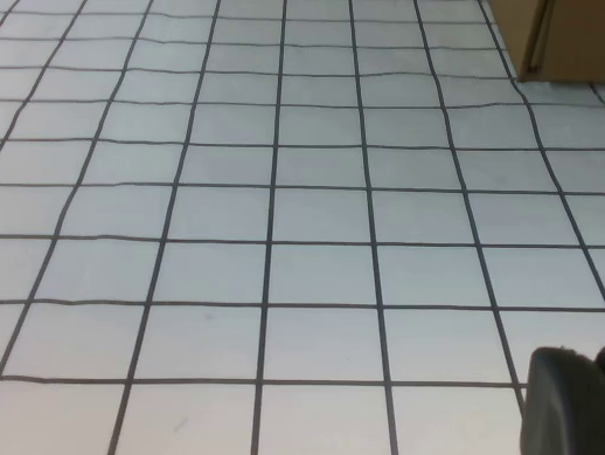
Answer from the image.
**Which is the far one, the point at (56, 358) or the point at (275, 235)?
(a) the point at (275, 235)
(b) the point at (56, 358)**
(a) the point at (275, 235)

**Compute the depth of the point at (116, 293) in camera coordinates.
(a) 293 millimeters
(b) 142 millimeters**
(a) 293 millimeters

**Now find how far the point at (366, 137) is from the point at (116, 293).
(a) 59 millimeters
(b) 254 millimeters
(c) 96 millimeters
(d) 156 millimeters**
(d) 156 millimeters

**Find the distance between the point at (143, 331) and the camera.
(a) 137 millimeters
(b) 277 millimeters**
(b) 277 millimeters

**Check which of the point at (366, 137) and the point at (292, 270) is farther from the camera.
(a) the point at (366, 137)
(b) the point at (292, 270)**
(a) the point at (366, 137)

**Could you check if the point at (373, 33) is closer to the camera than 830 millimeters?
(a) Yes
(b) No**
(a) Yes

